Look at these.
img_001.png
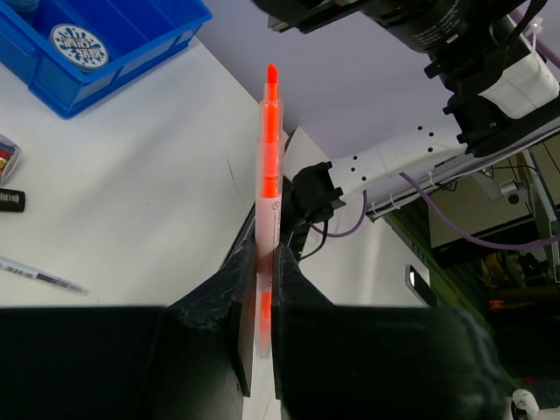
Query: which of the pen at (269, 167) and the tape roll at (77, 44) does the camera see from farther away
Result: The tape roll
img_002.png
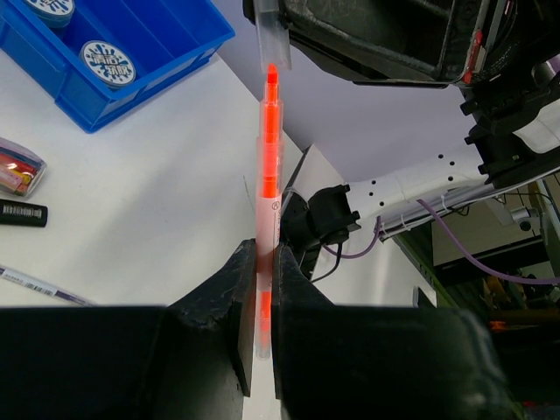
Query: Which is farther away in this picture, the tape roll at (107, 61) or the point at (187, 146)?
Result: The point at (187, 146)
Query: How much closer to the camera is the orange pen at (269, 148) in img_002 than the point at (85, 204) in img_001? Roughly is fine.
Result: 30 centimetres
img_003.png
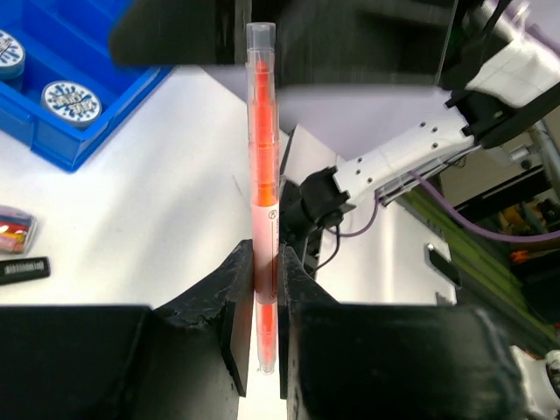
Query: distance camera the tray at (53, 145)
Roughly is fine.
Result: 41 centimetres
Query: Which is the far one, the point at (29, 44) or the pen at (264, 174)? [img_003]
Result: The point at (29, 44)
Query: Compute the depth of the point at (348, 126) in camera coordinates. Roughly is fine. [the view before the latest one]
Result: 79 centimetres
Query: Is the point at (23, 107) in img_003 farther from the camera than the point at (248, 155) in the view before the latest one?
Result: No
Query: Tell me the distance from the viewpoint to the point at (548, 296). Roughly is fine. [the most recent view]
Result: 340 centimetres
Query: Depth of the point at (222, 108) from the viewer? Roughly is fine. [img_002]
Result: 66 centimetres
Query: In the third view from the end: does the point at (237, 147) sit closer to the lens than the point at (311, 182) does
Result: No
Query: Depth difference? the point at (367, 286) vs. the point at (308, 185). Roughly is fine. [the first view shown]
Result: 23 centimetres
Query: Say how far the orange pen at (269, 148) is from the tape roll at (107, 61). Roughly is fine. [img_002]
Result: 39 centimetres
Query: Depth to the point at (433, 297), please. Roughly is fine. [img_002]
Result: 102 centimetres
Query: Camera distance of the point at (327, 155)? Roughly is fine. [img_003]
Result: 85 centimetres
